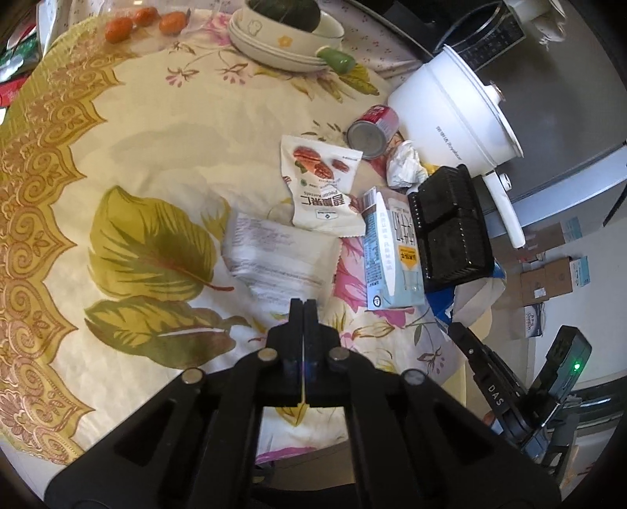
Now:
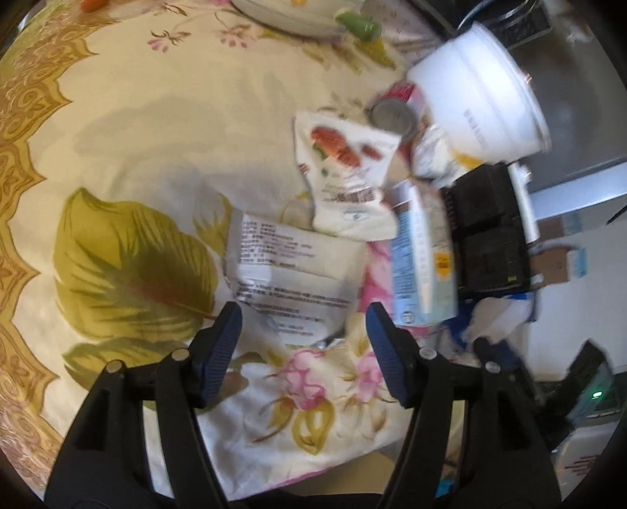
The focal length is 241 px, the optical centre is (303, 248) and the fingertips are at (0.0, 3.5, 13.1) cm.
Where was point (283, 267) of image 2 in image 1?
[265, 251]
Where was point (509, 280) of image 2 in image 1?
[468, 264]
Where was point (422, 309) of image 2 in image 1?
[386, 293]
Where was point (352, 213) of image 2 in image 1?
[324, 213]
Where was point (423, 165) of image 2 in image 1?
[395, 176]
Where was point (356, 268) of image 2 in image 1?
[328, 256]
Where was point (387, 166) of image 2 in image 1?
[353, 176]
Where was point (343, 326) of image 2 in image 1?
[317, 304]
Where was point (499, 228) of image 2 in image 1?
[456, 218]
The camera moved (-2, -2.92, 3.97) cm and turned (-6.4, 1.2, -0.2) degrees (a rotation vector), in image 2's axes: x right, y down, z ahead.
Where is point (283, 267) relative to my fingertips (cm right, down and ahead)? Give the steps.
Match in image 1: (265, 251)
Lens distortion: small
With the camera's turn undone = (265, 251) rotated by (6.4, -1.2, 0.2) degrees = (260, 224)
Parallax in y = 224 - 267 = -43 px
Pixels from centre = 224 - 248 = -24 px
Depth = (focal length * move down - pixels from centre * move ahead) / parallax = (241 * (-2.92) - (-24) * 3.97) / (-43) = (-703.72 - (-95.28)) / (-43) = -608.44 / (-43) = 14.1 cm
Right of the camera = (x - centre x) * depth / focal length = (283 - 303) * 14.1 / 241 = -1.2 cm
Down from the camera = (y - centre y) * depth / focal length = (267 - 248) * 14.1 / 241 = 1.1 cm
From the fingertips = (right, down, depth) - fingertips = (-1.2, 1.1, 14.1) - (0.0, 3.5, 13.1) = (-1.2, -2.4, 1.0) cm
Between the fingers? no
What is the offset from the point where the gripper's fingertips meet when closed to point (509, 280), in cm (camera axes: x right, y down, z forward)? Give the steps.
Match in image 1: (468, 264)
Lens distortion: too large to triangulate
Estimated depth ~ 12.9 cm
Right of the camera ~ 15.3 cm
Down from the camera ~ 2.4 cm
From the fingertips = (right, down, depth) - fingertips = (15.3, 2.4, 12.9) - (0.0, 3.5, 13.1) = (15.3, -1.1, -0.2) cm
Between the fingers? no
